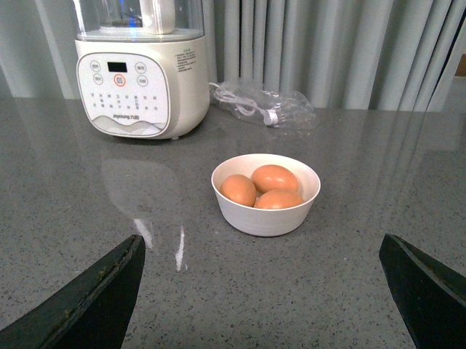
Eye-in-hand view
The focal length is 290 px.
Which one is the hand closer to, the white kitchen appliance at (141, 68) or the smooth brown egg at (237, 188)? The smooth brown egg
Is 30 cm more than the distance from the fingertips to the white bowl at (258, 222)? Reply YES or NO. YES
